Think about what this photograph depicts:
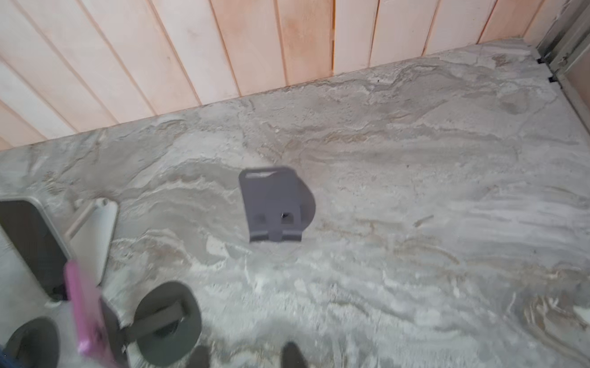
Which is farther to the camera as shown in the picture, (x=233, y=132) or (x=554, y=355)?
(x=233, y=132)

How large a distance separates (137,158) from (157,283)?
0.175 metres

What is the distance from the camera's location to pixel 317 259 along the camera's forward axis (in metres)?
0.335

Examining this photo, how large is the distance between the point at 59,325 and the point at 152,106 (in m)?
0.306

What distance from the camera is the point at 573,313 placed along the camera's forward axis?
0.307 metres

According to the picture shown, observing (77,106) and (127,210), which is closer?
(127,210)

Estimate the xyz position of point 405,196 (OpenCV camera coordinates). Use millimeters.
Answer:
(118, 13, 357)

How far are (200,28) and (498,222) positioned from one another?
38.2 cm

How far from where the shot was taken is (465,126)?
1.267ft

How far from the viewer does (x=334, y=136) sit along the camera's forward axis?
15.52 inches

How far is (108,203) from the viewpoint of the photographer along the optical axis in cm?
37.3

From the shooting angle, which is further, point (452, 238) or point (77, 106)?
point (77, 106)

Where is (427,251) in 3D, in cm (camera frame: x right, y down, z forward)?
(13.2, 6.5, 33.3)

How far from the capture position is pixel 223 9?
1.109 feet

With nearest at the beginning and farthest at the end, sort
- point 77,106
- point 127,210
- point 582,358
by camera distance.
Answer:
point 582,358 < point 127,210 < point 77,106

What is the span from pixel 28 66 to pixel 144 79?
0.146 metres

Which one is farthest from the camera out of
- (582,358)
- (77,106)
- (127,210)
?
(77,106)

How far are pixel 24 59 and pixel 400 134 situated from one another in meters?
0.482

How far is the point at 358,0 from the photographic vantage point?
36.2 cm

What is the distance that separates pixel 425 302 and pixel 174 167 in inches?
12.96

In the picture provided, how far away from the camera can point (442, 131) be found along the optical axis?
38.6cm

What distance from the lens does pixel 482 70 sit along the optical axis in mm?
415

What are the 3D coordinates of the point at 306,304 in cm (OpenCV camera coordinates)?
(0.9, 11.9, 31.7)
